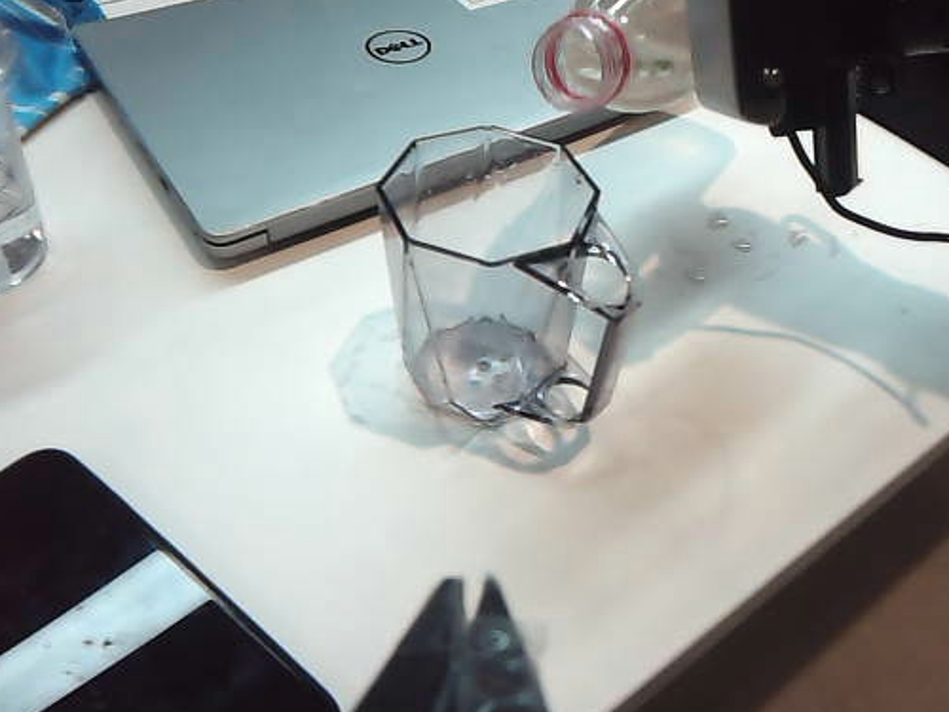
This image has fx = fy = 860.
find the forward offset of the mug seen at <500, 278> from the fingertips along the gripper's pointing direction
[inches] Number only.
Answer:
7.5
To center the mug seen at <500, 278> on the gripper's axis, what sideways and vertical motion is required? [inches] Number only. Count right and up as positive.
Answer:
[-0.4, -2.6]
